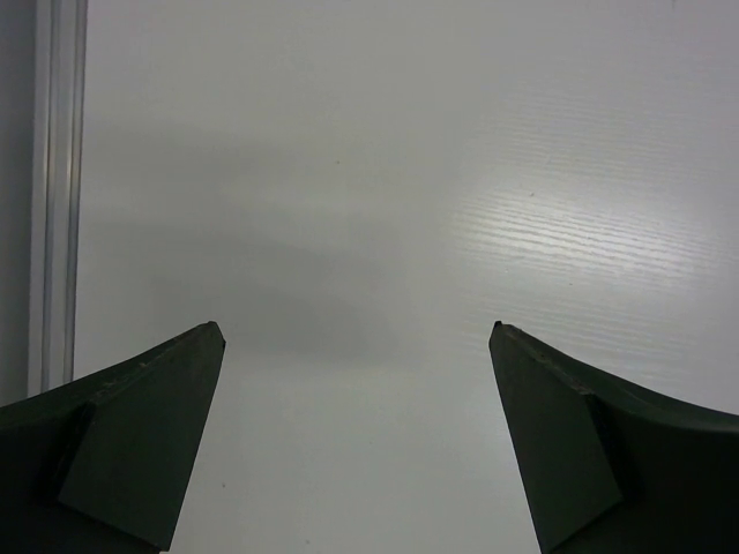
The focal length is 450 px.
How far does point [366, 170] sit from point [163, 22] (cm)?
Answer: 14.9 cm.
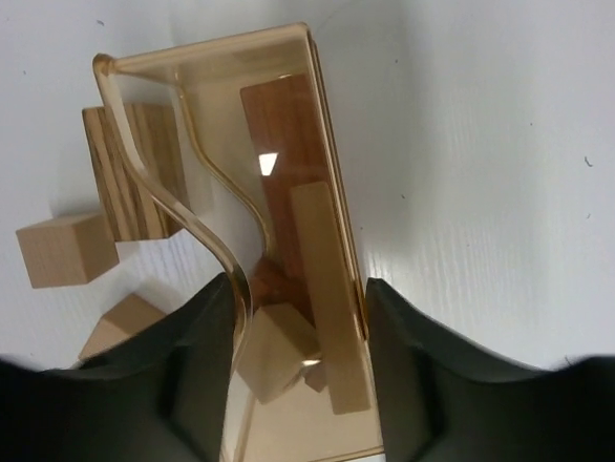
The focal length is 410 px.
How far does the reddish-brown bar at pixel [283, 148] sit from the tan cube at pixel [273, 351] (cm)?
Answer: 8.6 cm.
